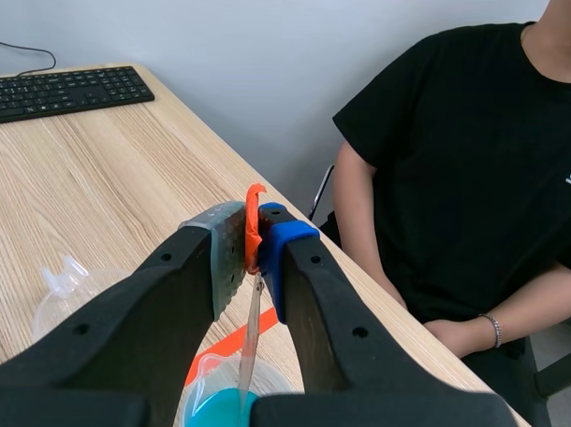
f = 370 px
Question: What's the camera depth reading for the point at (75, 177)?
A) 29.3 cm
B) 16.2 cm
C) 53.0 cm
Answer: C

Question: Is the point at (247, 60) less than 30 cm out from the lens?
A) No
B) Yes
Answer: A

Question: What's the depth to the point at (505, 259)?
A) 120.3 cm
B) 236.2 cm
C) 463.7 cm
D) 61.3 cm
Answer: D

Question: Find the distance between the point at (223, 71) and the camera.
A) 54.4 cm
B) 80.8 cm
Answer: B

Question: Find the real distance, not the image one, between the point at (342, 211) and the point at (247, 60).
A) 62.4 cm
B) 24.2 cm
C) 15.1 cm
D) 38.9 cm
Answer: D

